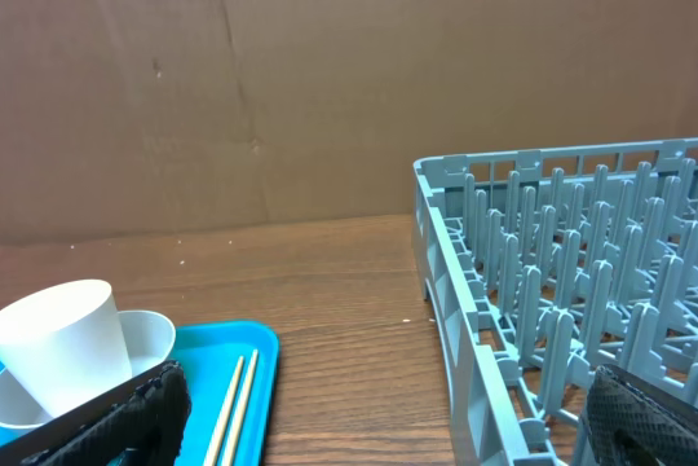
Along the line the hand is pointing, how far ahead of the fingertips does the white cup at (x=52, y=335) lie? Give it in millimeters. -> Approx. 148 millimeters.
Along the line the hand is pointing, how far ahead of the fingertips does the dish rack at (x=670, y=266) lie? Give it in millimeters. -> Approx. 178 millimeters.
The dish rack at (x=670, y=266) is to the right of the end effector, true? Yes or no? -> Yes.
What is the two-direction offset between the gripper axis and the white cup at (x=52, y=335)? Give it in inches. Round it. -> 9 inches to the left and 4 inches down.
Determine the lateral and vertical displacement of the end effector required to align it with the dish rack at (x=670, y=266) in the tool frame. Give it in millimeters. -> 193 millimeters to the right and 68 millimeters down.
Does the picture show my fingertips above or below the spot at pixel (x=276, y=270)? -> Below.
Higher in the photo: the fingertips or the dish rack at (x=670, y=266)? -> The dish rack at (x=670, y=266).
